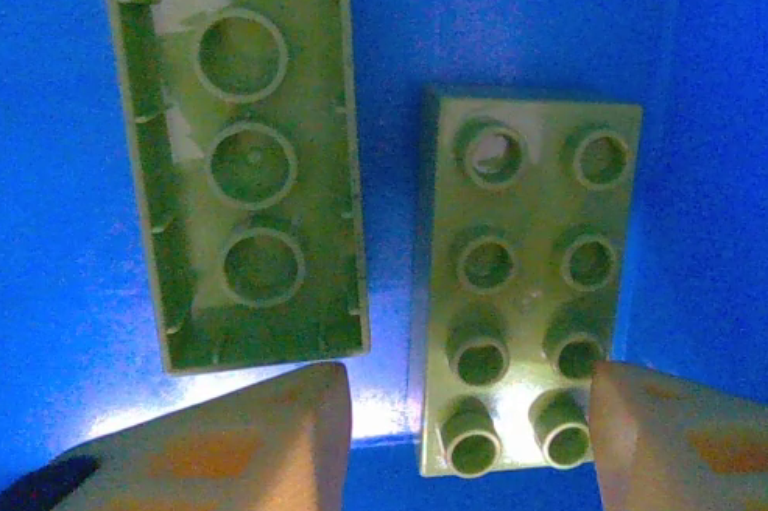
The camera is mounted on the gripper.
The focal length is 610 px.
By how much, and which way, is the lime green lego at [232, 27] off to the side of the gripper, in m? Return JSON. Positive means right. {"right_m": -0.034}
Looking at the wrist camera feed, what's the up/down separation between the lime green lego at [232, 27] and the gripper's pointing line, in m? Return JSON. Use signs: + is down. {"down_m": -0.052}
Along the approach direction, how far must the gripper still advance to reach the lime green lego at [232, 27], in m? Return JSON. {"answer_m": 0.019}
